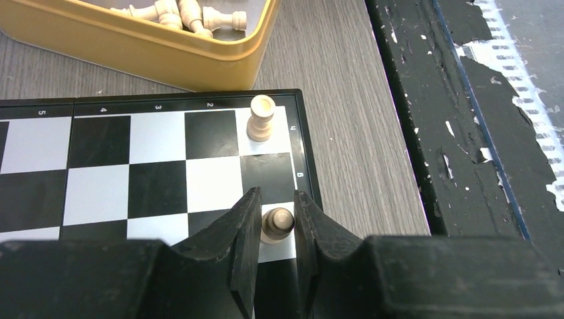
Distance from the surface at (x=210, y=244) to the surface at (x=148, y=237)? No need to be exact. Write numbers in words.

ninety-six millimetres

What's the straight distance from the surface at (x=18, y=159) over to the surface at (x=198, y=167)? No need to be exact. Write numbers in words.

ninety-seven millimetres

Measure the straight-line distance from the surface at (x=342, y=296) to the surface at (x=273, y=278). No need to be exact. Write numbers in words.

one hundred eighteen millimetres

